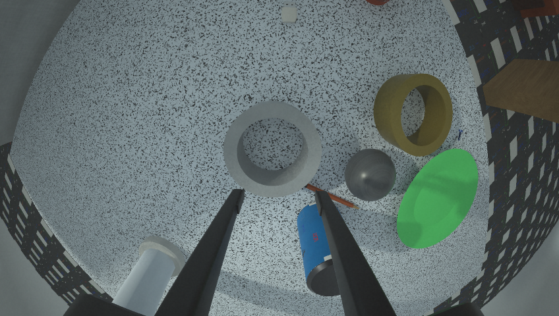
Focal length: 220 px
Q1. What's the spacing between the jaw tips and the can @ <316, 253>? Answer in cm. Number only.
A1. 11.3

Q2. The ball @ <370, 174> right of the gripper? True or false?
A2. true

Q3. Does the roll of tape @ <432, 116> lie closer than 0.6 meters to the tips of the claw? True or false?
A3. true

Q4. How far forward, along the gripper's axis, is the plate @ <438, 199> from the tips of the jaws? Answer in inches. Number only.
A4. 6.0

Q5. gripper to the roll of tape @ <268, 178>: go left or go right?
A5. left

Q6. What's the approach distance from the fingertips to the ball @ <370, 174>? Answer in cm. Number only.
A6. 8.8

